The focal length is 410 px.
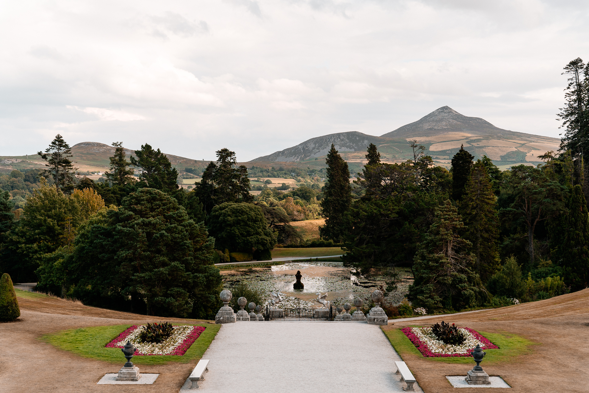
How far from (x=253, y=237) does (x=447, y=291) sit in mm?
39591

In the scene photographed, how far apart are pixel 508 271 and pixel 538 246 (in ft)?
48.0

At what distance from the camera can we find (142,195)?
114 ft

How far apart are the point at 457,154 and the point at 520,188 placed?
8.84 m

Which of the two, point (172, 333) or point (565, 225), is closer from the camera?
point (172, 333)

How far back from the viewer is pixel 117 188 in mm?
74000

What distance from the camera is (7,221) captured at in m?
56.1

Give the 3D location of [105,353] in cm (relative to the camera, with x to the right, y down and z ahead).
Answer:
(-714, 592, 1566)

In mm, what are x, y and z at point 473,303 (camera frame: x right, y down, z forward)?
(14149, 8412, 32719)

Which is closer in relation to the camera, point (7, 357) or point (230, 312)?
point (7, 357)

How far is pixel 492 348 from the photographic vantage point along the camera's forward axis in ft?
53.7

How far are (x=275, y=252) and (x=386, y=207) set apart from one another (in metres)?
33.6

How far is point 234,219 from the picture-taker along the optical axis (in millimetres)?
67625

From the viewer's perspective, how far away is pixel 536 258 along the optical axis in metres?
45.2

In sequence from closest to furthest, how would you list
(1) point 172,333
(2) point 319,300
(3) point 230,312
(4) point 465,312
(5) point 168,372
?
(5) point 168,372
(1) point 172,333
(3) point 230,312
(4) point 465,312
(2) point 319,300

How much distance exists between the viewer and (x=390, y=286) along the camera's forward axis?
135 feet

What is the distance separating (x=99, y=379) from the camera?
515 inches

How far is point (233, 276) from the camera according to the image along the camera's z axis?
53.3m

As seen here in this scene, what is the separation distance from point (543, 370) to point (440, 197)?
32503 millimetres

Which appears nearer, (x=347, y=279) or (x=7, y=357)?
(x=7, y=357)

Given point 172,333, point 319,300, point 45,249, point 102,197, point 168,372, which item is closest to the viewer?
point 168,372

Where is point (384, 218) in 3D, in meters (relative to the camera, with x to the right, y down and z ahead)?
(10.78, 2.63, 49.62)

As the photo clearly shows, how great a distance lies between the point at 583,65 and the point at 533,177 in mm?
29956
